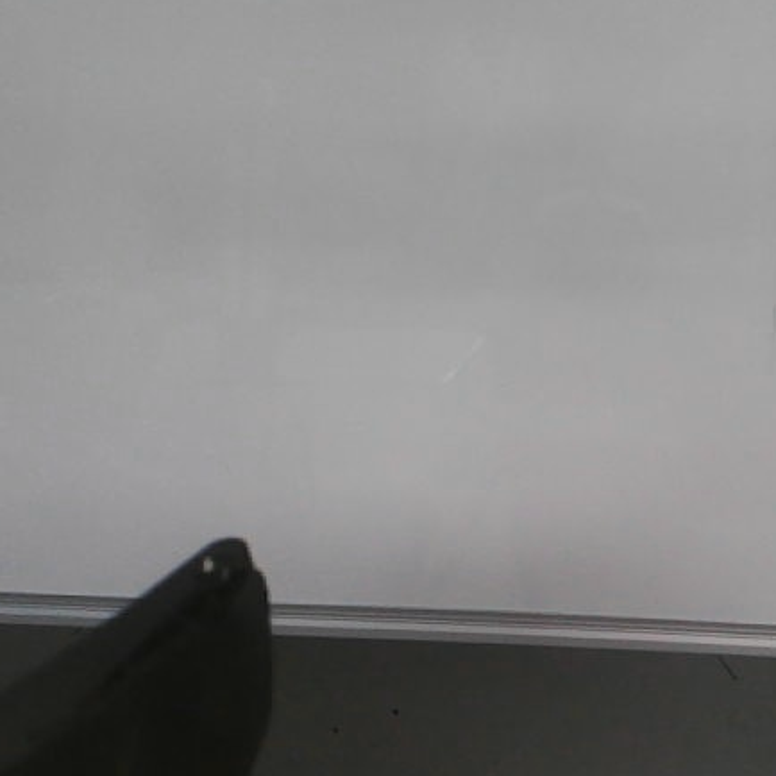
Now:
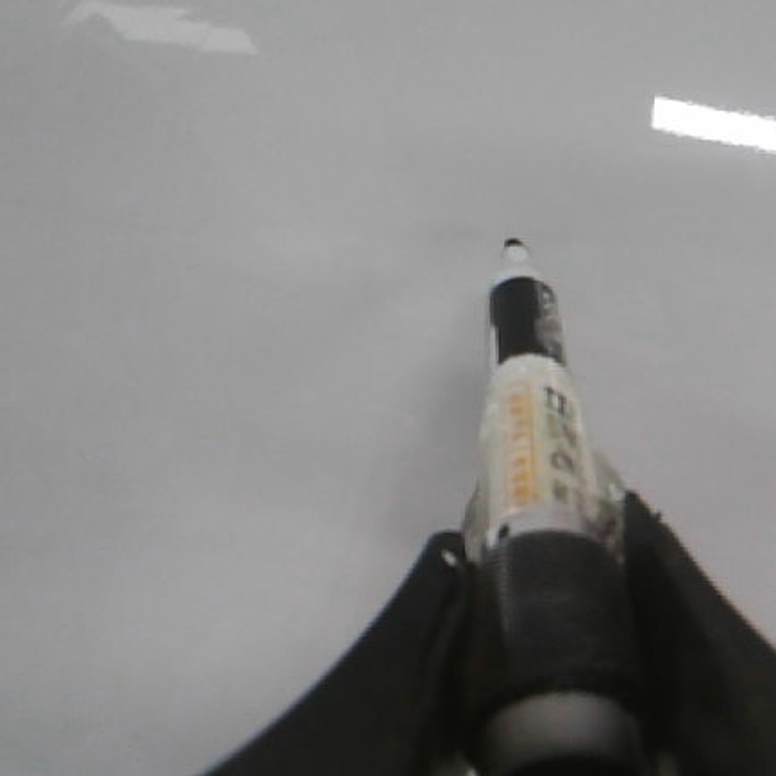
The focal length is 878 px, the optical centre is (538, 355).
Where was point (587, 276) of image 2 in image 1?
out of view
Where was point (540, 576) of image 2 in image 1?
moved
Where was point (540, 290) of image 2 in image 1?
out of view
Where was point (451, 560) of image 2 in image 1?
on the gripper
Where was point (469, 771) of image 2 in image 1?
on the gripper
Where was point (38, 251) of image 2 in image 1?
out of view
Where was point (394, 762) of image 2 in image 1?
on the gripper
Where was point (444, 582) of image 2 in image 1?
on the gripper
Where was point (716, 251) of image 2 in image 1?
out of view
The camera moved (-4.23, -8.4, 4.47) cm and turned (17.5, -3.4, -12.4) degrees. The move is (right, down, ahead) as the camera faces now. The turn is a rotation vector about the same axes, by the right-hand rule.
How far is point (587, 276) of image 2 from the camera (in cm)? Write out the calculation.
Same point in image 1: out of view, so can't triangulate
Estimated depth ~ 22.2 cm
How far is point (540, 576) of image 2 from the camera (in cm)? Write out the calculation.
Same point in image 1: it moved, so can't triangulate
Estimated depth ~ 10.2 cm
